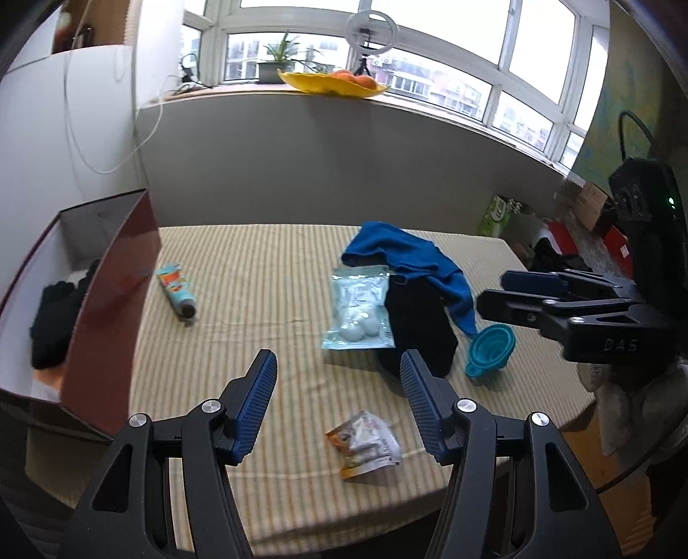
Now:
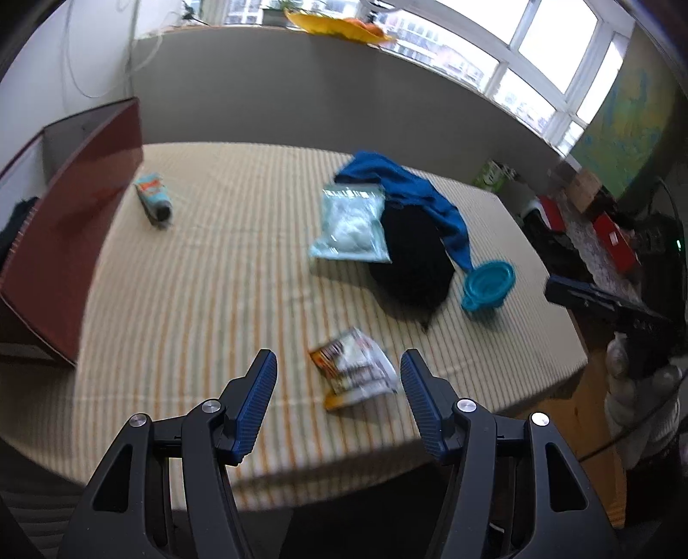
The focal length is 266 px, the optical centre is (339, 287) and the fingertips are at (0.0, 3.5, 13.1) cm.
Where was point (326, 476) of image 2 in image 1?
[345, 527]
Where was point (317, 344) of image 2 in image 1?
[333, 427]
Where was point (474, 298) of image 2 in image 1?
[478, 364]
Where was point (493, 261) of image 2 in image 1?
[495, 326]
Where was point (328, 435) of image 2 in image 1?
[345, 497]
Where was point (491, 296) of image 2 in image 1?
[493, 360]
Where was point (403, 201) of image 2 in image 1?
[407, 275]
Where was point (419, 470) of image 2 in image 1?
[427, 519]
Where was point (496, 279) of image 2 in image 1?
[499, 342]
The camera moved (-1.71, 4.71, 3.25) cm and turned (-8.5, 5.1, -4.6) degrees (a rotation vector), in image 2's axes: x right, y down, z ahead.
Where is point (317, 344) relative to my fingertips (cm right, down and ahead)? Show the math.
Match in image 1: (333, 427)
Lens distortion: too large to triangulate
Depth by eye ≈ 19.9 cm
Right of the camera = (x - centre x) × depth / focal length = (317 - 339) × 19.9 / 266 = -1.6 cm
Down from the camera = (y - centre y) × depth / focal length = (344 - 287) × 19.9 / 266 = 4.3 cm
Offset = (right, down, depth) - fingertips = (-1.6, 4.3, 19.9) - (0.0, 3.5, 13.1) = (-1.6, 0.8, 6.8) cm
Between the fingers? no
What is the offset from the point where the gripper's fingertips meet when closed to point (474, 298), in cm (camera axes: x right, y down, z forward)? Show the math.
Match in image 1: (478, 364)
Lens distortion: too large to triangulate
Depth by eye ≈ 25.8 cm
Right of the camera ≈ 14.5 cm
Down from the camera ≈ 1.2 cm
Offset = (right, down, depth) - fingertips = (14.5, 1.2, 25.8) - (0.0, 3.5, 13.1) = (14.5, -2.3, 12.7) cm
Between the fingers? no
